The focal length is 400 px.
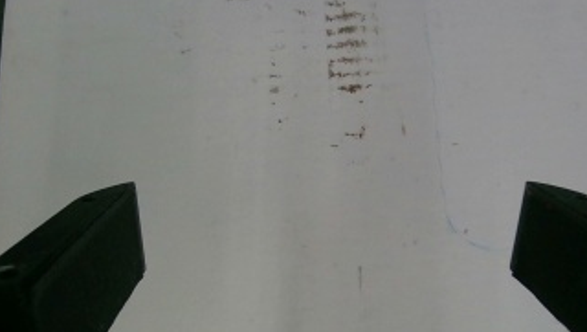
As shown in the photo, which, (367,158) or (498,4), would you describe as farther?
(498,4)

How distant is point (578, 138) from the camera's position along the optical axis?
11.75 inches

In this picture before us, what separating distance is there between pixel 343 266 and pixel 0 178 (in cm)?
23.1

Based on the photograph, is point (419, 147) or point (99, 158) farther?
point (419, 147)

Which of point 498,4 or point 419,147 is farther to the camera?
point 498,4

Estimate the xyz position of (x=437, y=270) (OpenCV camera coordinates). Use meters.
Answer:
(0.098, 0.071, 0.271)

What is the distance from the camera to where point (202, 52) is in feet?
0.923

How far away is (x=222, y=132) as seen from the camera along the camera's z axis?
273mm

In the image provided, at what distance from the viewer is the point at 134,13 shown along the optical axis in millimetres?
281

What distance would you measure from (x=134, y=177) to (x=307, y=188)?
0.377ft

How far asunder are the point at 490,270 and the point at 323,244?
11.8 cm

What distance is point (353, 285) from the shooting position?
0.264m

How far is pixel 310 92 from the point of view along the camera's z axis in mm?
284

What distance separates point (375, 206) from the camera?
274 mm

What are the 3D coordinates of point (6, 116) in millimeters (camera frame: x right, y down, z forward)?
(-190, -33, 261)

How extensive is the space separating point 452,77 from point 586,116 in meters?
0.108

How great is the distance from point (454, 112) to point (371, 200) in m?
0.091

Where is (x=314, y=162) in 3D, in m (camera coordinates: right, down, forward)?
(0.015, -0.002, 0.276)

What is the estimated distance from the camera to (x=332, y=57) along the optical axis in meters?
0.290

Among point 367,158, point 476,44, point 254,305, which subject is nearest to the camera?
point 254,305

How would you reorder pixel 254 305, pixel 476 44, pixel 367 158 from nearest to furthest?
1. pixel 254 305
2. pixel 367 158
3. pixel 476 44

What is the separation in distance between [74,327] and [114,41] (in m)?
0.254

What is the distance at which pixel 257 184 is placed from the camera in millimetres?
269
